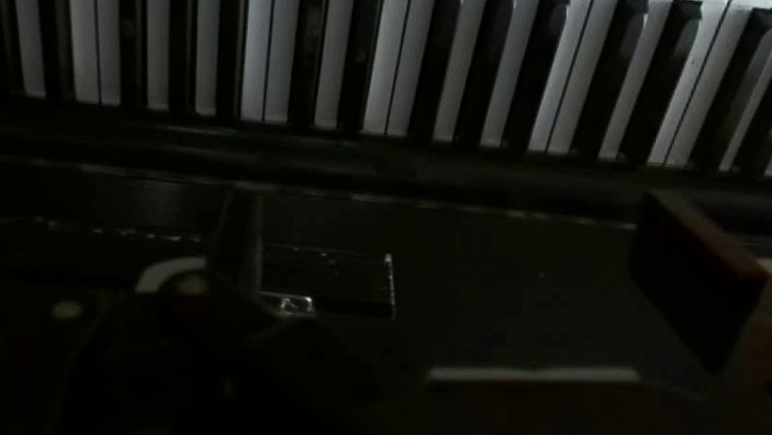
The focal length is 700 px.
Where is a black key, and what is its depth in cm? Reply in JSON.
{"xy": [674, 45], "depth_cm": 35.9}
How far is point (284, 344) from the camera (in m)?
0.094
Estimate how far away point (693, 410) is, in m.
0.086
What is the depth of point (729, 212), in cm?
39.9
